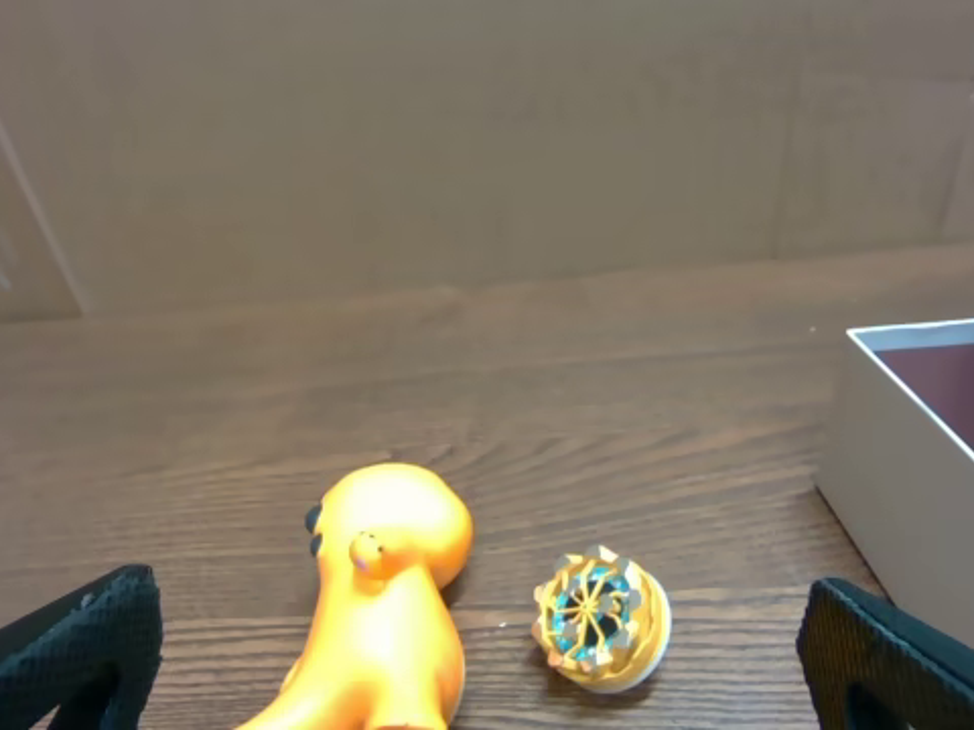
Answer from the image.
<question>Imagine showing someone this image flipped left-to-right; which object would they see farther left, the orange dinosaur toy at (x=376, y=676) or the small round gold toy at (x=601, y=627)?</question>
<answer>the small round gold toy</answer>
<question>On a mirror-reversed display of this view, which side of the small round gold toy at (x=601, y=627) would the orange dinosaur toy at (x=376, y=676) show up on, right or left?</question>
<answer>right</answer>
